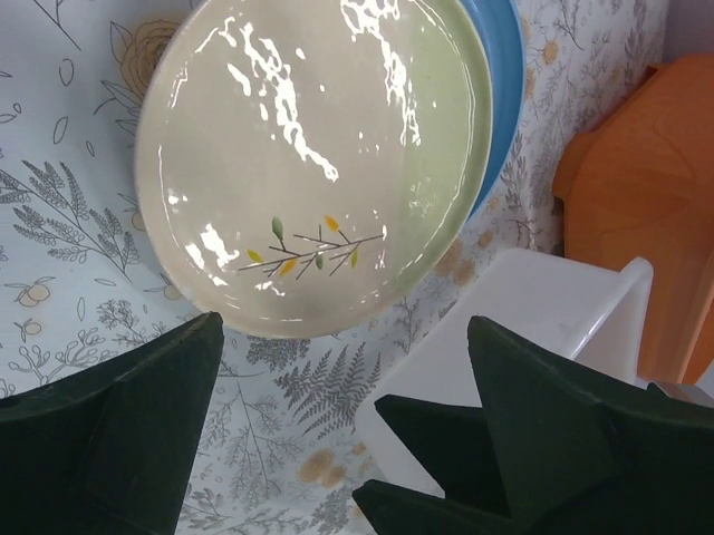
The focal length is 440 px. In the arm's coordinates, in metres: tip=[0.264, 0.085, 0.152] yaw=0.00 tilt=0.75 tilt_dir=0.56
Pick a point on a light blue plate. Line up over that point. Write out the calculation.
Light blue plate: at (497, 19)
Where the gripper would land: (221, 230)
Error right in the picture ~ 0.192 m
Error up in the picture ~ 0.095 m
Picture right, in the arm's axes = (cos(yaw), sin(yaw)) = (cos(0.00), sin(0.00)) = (1.000, 0.000)
Picture up, in the arm's axes = (-sin(yaw), cos(yaw)) = (0.000, 1.000)
Move = error right * picture right + error up * picture up = 0.192 * (1.000, 0.000) + 0.095 * (0.000, 1.000) = (0.192, 0.095) m
Goal = tip + move = (0.264, 0.085) + (0.192, 0.095) = (0.456, 0.180) m
Length of the move = sqrt(0.192**2 + 0.095**2) = 0.214 m
Already lined up (within 0.02 m)? 0.214 >= 0.02, so no
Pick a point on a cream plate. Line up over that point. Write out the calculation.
Cream plate: at (314, 145)
Where the gripper would land: (221, 230)
Error right in the picture ~ 0.052 m
Error up in the picture ~ 0.036 m
Picture right, in the arm's axes = (cos(yaw), sin(yaw)) = (cos(0.00), sin(0.00)) = (1.000, 0.000)
Picture up, in the arm's axes = (-sin(yaw), cos(yaw)) = (0.000, 1.000)
Move = error right * picture right + error up * picture up = 0.052 * (1.000, 0.000) + 0.036 * (0.000, 1.000) = (0.052, 0.036) m
Goal = tip + move = (0.264, 0.085) + (0.052, 0.036) = (0.316, 0.121) m
Length of the move = sqrt(0.052**2 + 0.036**2) = 0.063 m
Already lined up (within 0.02 m)? 0.063 >= 0.02, so no
